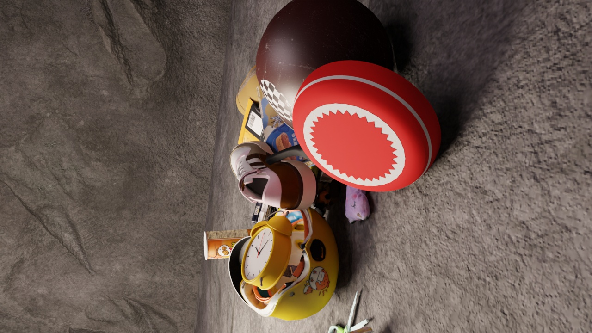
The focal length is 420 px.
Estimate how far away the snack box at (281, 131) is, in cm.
91.0
